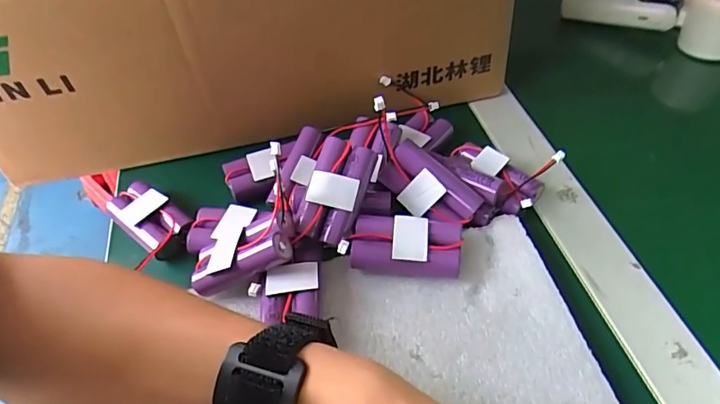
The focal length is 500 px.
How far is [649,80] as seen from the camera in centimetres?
52.4

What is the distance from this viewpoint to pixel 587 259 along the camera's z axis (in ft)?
1.08

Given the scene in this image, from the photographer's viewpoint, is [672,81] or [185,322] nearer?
[185,322]

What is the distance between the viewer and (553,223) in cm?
35.0

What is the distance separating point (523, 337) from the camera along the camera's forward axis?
27.7 cm

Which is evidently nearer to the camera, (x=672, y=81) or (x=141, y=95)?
(x=141, y=95)

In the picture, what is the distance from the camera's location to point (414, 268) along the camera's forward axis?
30.0cm

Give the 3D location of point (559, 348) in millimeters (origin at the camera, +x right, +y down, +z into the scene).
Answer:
(108, 79, 271)

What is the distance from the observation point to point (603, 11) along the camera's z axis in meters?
0.50

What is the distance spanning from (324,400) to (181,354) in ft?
0.24

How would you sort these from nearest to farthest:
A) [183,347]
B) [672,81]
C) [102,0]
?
[183,347], [102,0], [672,81]

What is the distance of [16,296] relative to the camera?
0.798 ft

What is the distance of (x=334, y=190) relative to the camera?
1.003 ft

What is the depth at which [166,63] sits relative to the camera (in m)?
0.34

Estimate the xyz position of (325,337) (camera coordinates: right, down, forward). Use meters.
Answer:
(-0.015, 0.058, 0.214)

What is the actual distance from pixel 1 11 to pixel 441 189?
0.928 ft

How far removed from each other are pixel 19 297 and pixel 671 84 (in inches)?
23.05

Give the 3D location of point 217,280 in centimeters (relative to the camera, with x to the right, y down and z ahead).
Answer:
(-8.4, 4.6, 29.4)

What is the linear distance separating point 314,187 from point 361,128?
7.8cm

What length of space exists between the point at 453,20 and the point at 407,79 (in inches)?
2.15

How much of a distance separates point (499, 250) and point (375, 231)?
0.08 m

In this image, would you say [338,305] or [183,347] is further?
[338,305]

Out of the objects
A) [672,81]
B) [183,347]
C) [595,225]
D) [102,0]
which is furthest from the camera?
[672,81]
